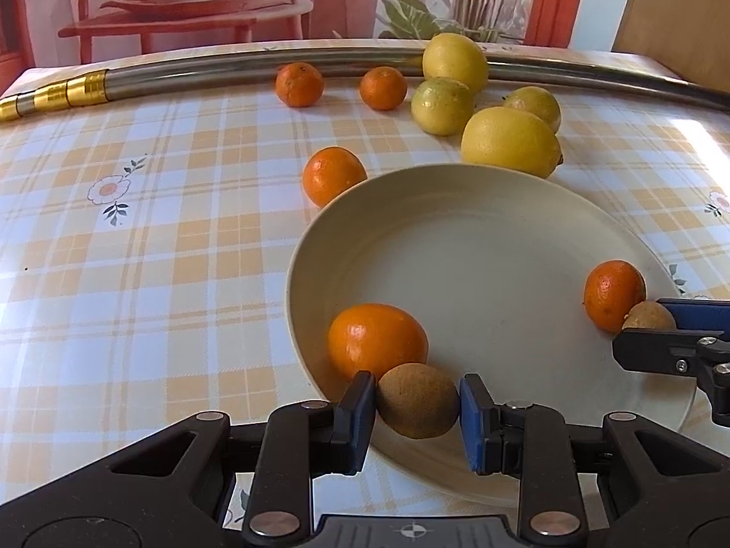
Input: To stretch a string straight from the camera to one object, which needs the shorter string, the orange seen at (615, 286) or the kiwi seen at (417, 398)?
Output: the kiwi
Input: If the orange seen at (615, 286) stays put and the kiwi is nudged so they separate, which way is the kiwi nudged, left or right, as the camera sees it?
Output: left
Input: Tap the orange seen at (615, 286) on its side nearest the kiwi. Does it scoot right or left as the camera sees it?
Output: right
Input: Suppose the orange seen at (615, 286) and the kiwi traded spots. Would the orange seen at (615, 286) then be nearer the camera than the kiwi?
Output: yes
